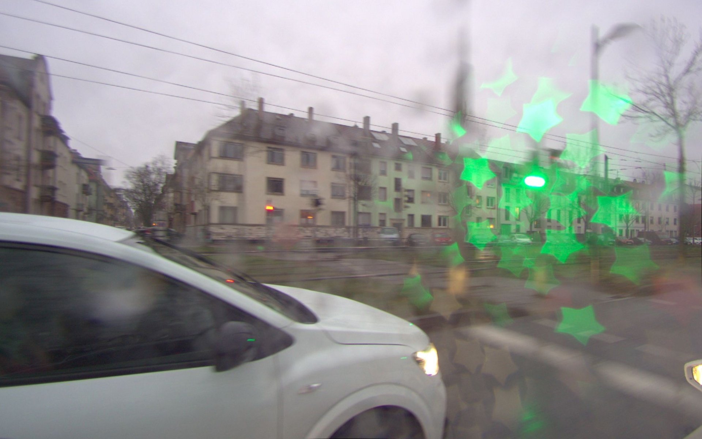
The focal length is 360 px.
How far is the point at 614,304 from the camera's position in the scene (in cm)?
704

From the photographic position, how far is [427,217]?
4943cm

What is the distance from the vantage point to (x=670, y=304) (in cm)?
735

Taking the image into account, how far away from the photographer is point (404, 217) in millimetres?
47077

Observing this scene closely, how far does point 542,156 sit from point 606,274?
501cm

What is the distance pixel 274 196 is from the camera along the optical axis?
38145 millimetres

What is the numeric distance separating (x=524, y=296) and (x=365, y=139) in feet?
16.0

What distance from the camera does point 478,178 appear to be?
54.6 metres

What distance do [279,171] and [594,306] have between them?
34655 mm

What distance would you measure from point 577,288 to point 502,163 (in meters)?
53.2

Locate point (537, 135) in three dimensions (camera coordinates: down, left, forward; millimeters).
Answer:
(-1843, -4082, 7994)

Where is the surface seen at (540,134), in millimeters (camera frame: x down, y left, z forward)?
(-1880, -4157, 8023)

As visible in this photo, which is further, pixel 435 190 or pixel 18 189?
pixel 435 190

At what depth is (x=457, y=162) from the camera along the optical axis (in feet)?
22.4

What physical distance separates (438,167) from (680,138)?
37.2 metres

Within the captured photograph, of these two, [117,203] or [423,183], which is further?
[423,183]

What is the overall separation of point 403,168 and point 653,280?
38663 millimetres

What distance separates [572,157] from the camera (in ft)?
95.0

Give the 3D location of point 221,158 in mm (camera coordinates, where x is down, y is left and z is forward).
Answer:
(-6060, 13008, 35431)

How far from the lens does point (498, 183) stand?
56.7m

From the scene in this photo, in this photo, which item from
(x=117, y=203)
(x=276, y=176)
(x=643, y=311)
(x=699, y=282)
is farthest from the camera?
(x=276, y=176)

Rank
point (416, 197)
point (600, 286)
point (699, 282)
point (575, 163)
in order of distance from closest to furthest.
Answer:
point (600, 286) < point (699, 282) < point (575, 163) < point (416, 197)

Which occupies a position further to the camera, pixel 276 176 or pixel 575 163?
pixel 276 176
